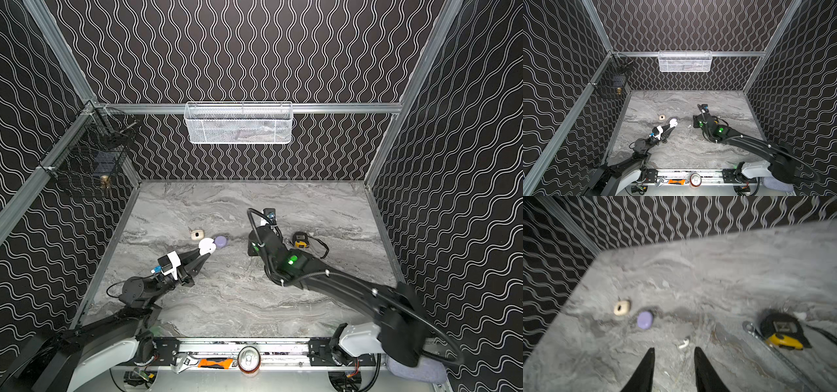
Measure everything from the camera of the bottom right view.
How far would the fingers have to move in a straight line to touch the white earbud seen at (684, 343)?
~204 millimetres
